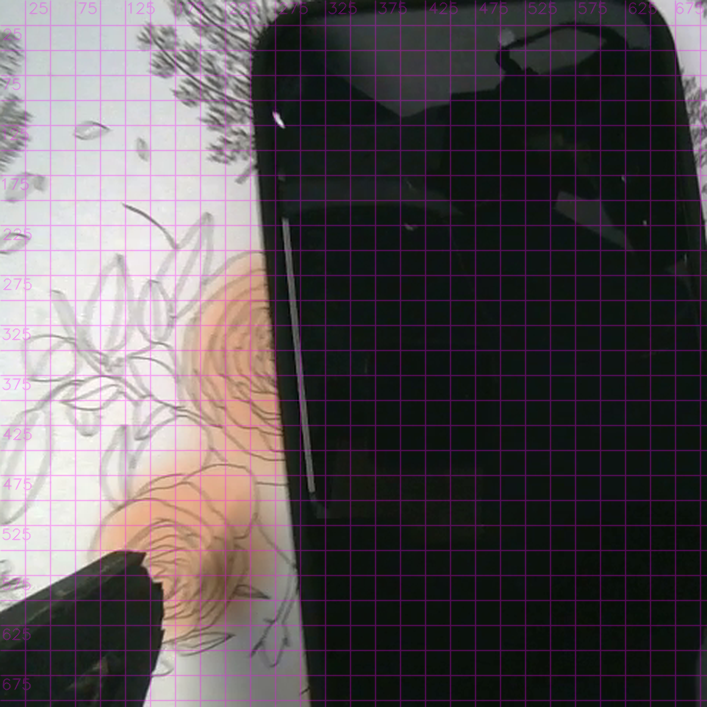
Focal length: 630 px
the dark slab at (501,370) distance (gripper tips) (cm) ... 3.7
